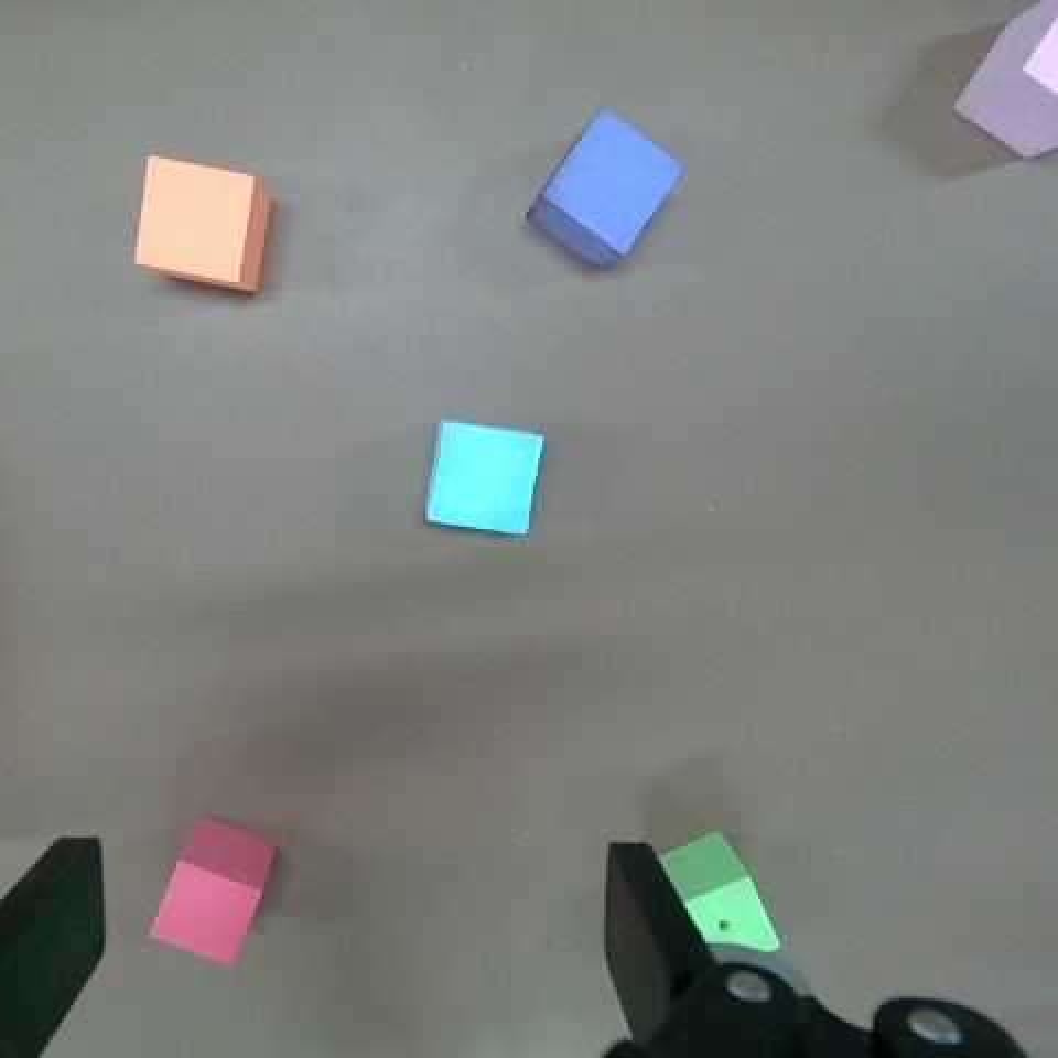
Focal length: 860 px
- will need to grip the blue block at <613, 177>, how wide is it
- 57 millimetres
